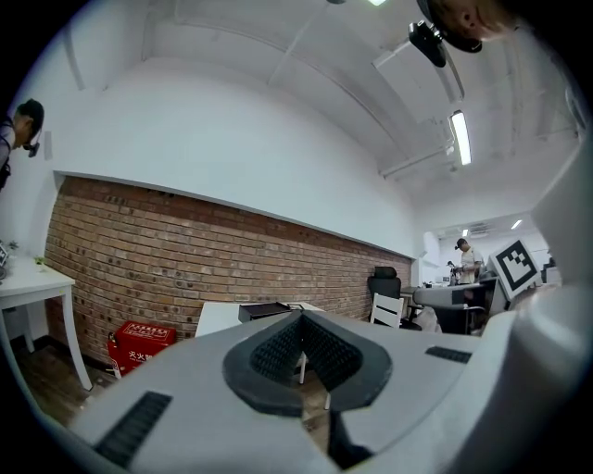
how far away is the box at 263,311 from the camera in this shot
About 0.63 meters.
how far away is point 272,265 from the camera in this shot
About 1.08 meters.
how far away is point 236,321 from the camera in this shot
About 0.60 meters.
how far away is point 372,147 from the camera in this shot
About 1.97 meters.
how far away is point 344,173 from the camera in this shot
About 1.53 meters.
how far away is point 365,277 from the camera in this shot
About 1.69 meters.
